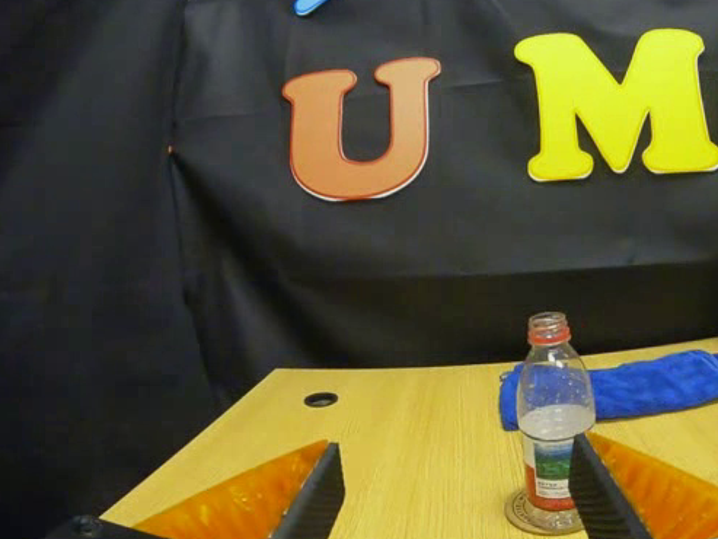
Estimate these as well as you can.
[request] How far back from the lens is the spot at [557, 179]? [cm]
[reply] Approx. 66.4 cm
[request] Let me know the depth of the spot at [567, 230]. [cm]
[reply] Approx. 66.3 cm
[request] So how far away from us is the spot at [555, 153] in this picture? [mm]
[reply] Approx. 659 mm
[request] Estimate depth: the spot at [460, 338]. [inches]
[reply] Approx. 29.9 in
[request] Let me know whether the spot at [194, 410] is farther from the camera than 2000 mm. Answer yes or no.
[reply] No
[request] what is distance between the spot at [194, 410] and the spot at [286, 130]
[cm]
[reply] Approx. 63.3 cm
